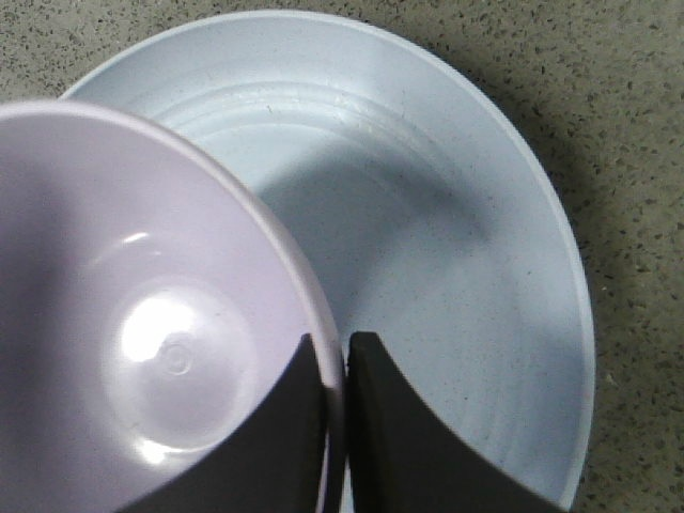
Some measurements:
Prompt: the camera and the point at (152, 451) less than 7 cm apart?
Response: no

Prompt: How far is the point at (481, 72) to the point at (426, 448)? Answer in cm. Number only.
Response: 14.0

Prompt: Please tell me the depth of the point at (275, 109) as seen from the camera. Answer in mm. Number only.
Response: 180

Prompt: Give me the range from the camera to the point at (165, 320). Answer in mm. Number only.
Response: 154

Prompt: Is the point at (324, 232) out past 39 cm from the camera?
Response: no

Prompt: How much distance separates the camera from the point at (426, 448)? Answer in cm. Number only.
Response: 7.3

